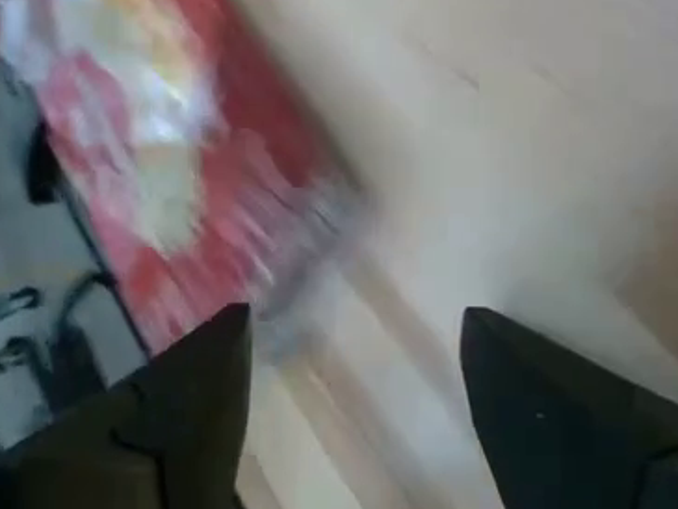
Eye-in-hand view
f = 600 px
Please report the distance between the lens and the spot at (457, 242). Round it. Reply in plain English.
Answer: The photo places the spot at (457, 242) at a depth of 12 centimetres.
Estimate, in the real 3D scene, the distance from the spot at (314, 34) to the spot at (387, 47). Round it. Reply in plain English.
Answer: A string stretched from the spot at (314, 34) to the spot at (387, 47) would measure 2 centimetres.
How far apart are the spot at (623, 62) and the spot at (457, 242) in real space, point to point? Round it. Reply in plain English.
Answer: The Euclidean distance from the spot at (623, 62) to the spot at (457, 242) measures 4 centimetres.
Distance of the spot at (387, 47) from the lens? Round it. Reply in plain English.
Answer: Along the camera's viewing axis, the spot at (387, 47) is 12 centimetres out.
Which sits closer to the camera, the spot at (623, 62) or the spot at (77, 121), in this frame? Reply in plain English.
Answer: In the comparison between the spot at (623, 62) and the spot at (77, 121), the closer to the camera is the spot at (623, 62).
Is the gap between the camera and the spot at (314, 34) smaller than 26 centimetres? Reply YES or NO.
Answer: YES
